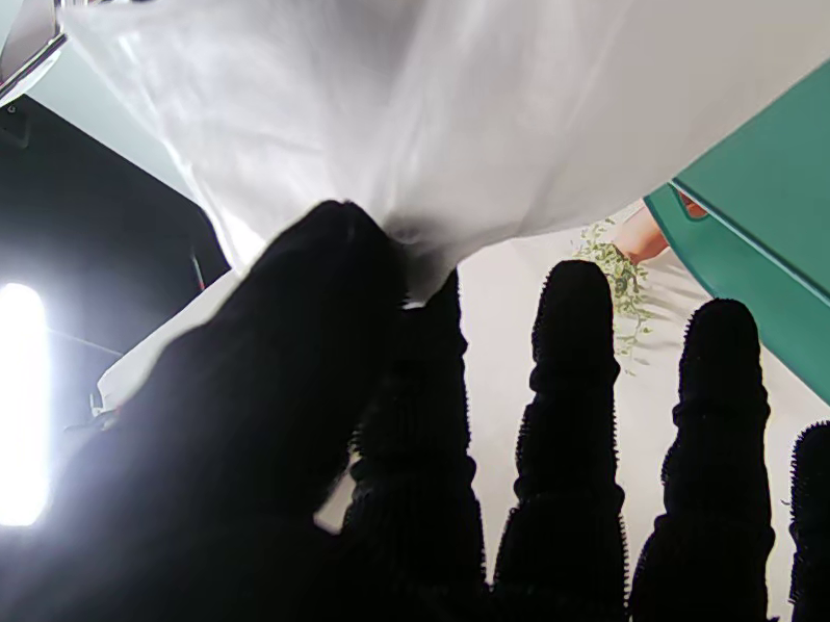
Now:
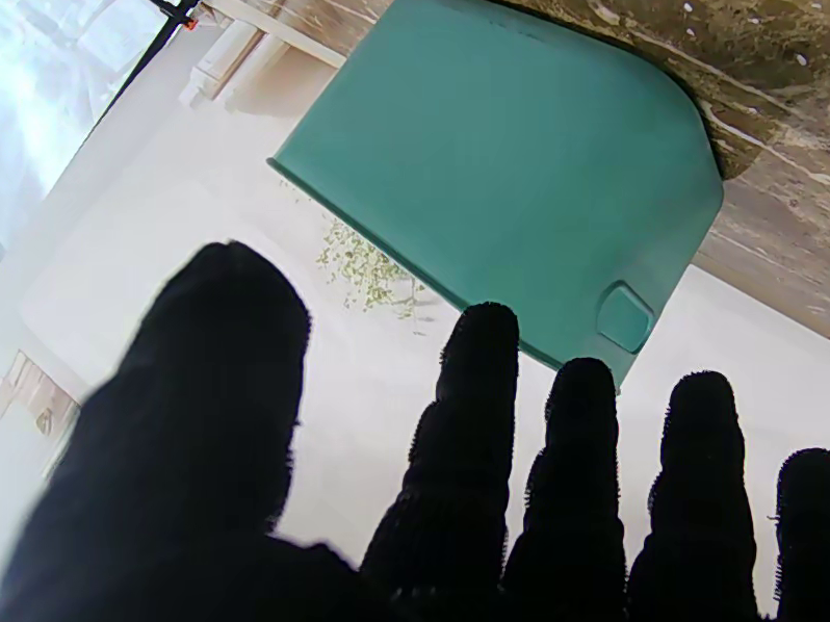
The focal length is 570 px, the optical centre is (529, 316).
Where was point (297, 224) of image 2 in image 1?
[539, 247]
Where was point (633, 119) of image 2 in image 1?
out of view
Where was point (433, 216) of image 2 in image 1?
[819, 221]
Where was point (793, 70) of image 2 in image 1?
out of view
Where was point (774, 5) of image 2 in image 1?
out of view
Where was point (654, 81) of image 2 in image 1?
out of view
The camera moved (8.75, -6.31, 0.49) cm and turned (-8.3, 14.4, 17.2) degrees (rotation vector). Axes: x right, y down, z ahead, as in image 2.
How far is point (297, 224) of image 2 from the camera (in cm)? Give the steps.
Match in image 1: (539, 247)
Lens distortion: small
Without the rotation = (539, 247) rotated by (8.3, -14.4, -17.2) degrees = (358, 181)
Parallax in x = 358 - 297 = 61 px
Pixels from centre = 358 - 529 = -171 px
Depth = (focal length × move right - pixels from centre × move ahead) / parallax = (570 × 8.75 - (-171) × 0.49) / 61 = (4987.5 - (-83.79)) / 61 = 5071.29 / 61 = 83.1 cm
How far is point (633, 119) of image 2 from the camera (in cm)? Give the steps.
Match in image 1: out of view, so can't triangulate
Estimated depth ≈ 26.1 cm
